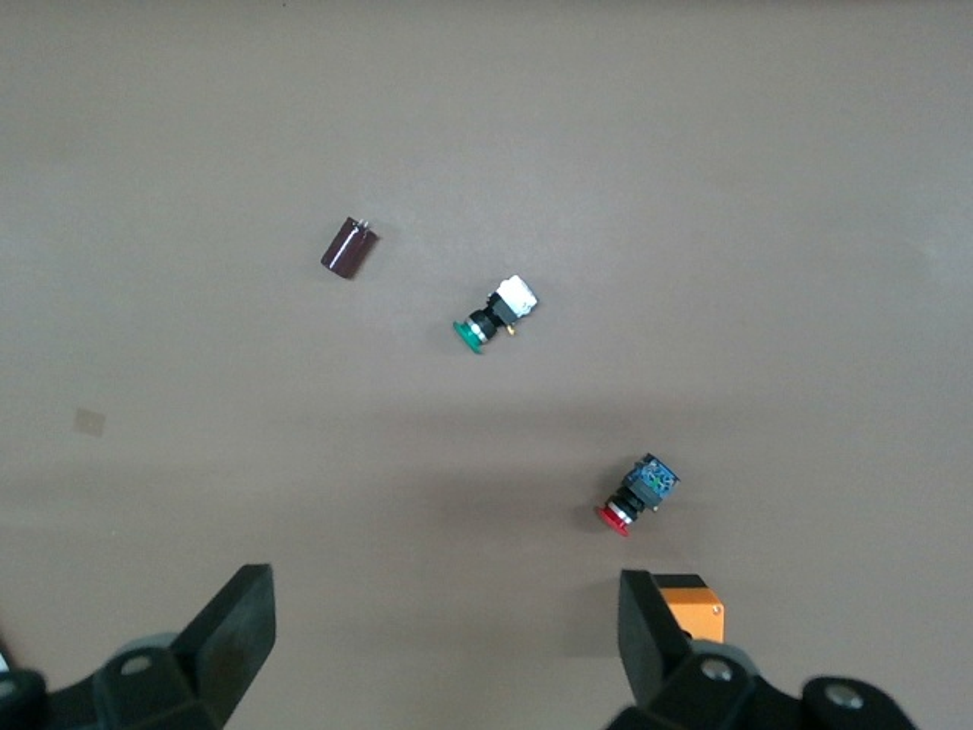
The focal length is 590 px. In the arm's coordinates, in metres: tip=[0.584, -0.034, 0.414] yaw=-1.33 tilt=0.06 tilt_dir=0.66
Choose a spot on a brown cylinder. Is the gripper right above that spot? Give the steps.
Brown cylinder: pixel (356, 239)
Where the gripper would land: (485, 400)
Error right in the image ~ -0.117 m
Error up in the image ~ 0.154 m
Image right, in the arm's axes = (cos(yaw), sin(yaw)) = (cos(-1.33), sin(-1.33)) = (0.238, -0.971)
Image up, in the arm's axes = (-sin(yaw), cos(yaw)) = (0.971, 0.238)
Move = error right * image right + error up * image up = -0.117 * (0.238, -0.971) + 0.154 * (0.971, 0.238) = (0.122, 0.150) m
Target = tip + move = (0.584, -0.034) + (0.122, 0.150) = (0.706, 0.116) m
Length of the move = sqrt(0.122**2 + 0.150**2) = 0.193 m
Lined up (within 0.02 m)? 0.193 >= 0.02, so no
